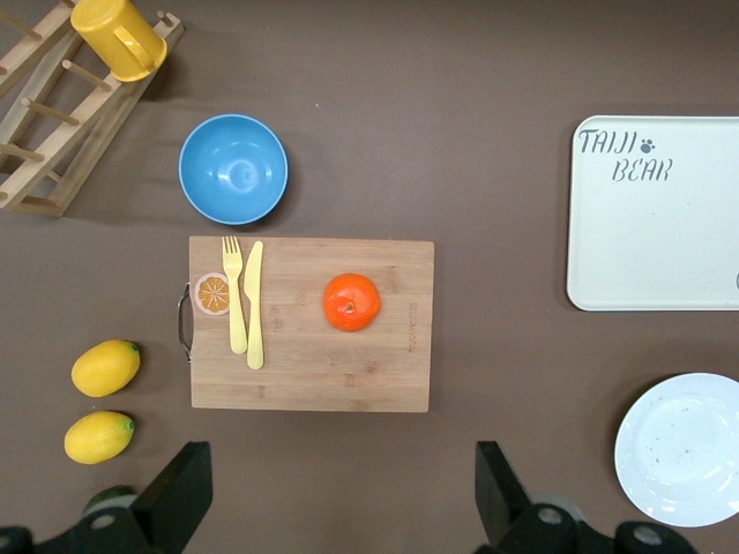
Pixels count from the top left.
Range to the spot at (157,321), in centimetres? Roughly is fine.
62 centimetres, roughly.
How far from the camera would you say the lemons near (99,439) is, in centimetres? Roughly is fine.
Around 58 centimetres.
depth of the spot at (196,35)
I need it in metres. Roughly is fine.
It's roughly 0.59 metres from the lens.
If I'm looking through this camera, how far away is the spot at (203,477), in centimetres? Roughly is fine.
14 centimetres, roughly.
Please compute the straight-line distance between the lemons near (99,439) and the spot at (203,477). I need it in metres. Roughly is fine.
roughly 0.55 metres
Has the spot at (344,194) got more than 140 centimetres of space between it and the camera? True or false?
false
